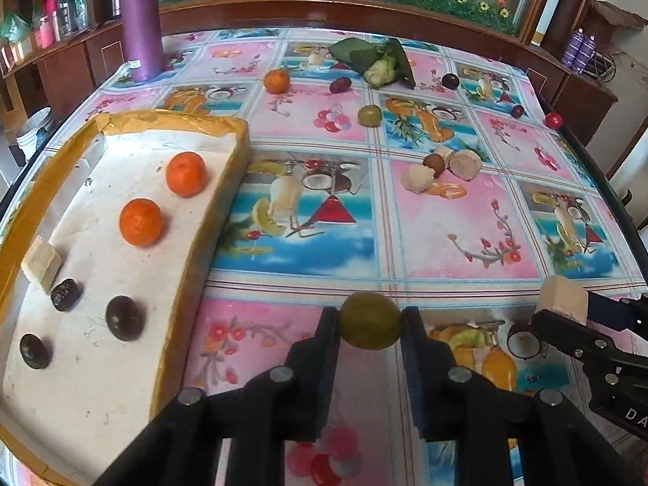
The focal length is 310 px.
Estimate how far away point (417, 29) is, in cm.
102.3
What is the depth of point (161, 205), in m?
0.20
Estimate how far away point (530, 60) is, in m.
1.08
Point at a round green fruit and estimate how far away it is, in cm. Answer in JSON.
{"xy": [372, 326], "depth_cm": 11.0}
